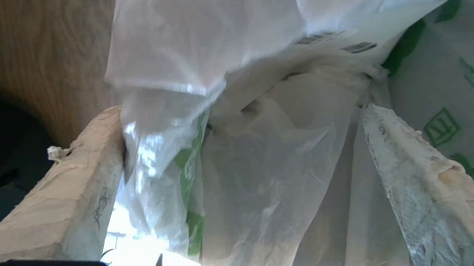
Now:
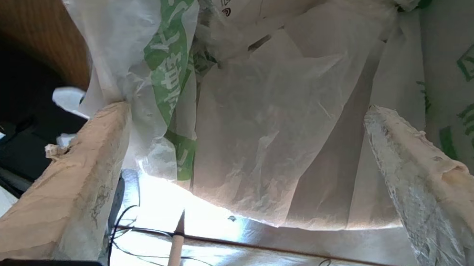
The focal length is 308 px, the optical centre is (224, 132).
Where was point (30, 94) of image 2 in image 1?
[12, 145]
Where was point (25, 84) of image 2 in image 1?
[6, 135]
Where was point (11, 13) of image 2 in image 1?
out of view
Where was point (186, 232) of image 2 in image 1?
out of view
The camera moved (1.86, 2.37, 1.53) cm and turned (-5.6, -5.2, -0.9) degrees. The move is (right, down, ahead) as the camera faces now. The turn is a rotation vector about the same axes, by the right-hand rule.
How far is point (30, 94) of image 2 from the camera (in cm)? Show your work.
In image 1: (12, 145)
Lens distortion: small
With the camera's turn undone = (12, 145) rotated by (5.6, 5.2, 0.9) degrees = (51, 112)
Disparity in x = 51 - 30 = 21 px
Pixels from centre = 51 - 224 = -173 px
Depth = (focal length * move right - pixels from centre * move ahead) / disparity = (308 * 1.86 - (-173) * 1.53) / 21 = (572.88 - (-264.69)) / 21 = 837.57 / 21 = 39.9 cm
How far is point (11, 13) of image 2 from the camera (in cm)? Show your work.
In image 1: out of view, so can't triangulate
Depth ≈ 44.5 cm
